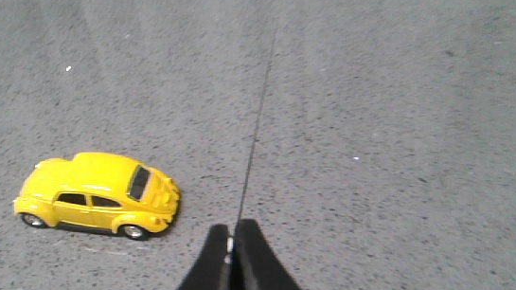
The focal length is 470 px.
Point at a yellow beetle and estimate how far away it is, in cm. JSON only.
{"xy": [97, 190], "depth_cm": 28.6}
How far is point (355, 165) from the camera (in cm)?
34.3
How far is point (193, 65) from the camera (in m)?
0.443
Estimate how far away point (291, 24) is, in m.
0.495
